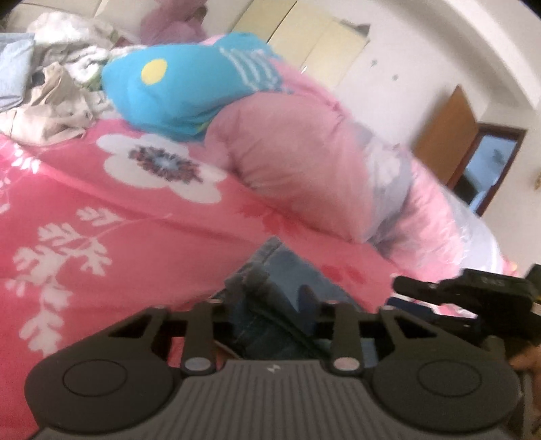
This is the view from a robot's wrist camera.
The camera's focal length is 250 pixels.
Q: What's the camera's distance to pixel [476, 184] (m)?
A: It's about 2.359 m away.
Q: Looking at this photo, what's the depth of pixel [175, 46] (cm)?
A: Somewhere near 37.9 cm.
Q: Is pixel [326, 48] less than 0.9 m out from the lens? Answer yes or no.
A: no
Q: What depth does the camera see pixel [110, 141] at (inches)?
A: Pixel [110, 141] sits about 13.3 in away.
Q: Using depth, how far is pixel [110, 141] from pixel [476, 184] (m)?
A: Around 3.517 m, point to point.
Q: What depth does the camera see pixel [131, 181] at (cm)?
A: Looks like 28.9 cm.
